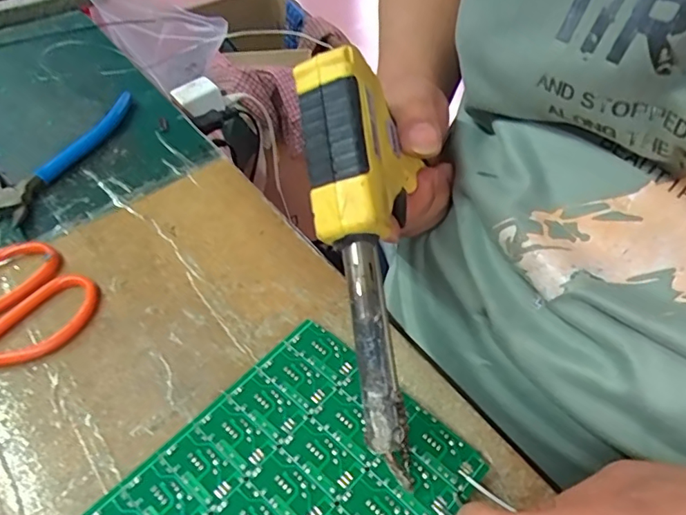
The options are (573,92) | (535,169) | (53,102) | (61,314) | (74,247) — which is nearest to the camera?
(573,92)

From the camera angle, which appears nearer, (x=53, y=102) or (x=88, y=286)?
(x=88, y=286)

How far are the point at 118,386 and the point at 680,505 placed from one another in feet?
0.825

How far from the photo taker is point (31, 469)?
0.784ft

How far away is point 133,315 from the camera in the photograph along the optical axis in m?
0.292

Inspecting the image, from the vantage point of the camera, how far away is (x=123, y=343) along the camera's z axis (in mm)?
280

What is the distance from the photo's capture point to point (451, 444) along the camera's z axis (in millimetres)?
225

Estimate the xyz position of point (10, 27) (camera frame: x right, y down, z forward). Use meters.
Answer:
(-0.307, -0.212, 0.496)

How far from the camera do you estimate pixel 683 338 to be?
0.199m

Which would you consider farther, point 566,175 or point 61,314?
point 61,314

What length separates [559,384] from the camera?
0.762 feet

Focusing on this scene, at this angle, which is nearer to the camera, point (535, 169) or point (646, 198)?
point (646, 198)

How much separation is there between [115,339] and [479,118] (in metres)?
0.252

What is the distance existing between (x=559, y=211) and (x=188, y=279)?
209mm

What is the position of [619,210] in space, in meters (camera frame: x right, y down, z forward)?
(0.127, -0.021, 0.233)

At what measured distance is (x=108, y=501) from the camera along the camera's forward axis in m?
0.214

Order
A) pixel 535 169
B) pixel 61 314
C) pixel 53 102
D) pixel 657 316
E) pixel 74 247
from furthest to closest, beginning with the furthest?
pixel 53 102 → pixel 74 247 → pixel 61 314 → pixel 535 169 → pixel 657 316

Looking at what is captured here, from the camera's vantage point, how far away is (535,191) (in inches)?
9.84

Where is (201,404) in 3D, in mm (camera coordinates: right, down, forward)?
(-72, 75, 258)

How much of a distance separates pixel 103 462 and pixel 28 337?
0.310ft

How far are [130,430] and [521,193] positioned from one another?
226 millimetres

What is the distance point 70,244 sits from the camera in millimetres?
328

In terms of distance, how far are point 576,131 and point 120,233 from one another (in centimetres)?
27.4
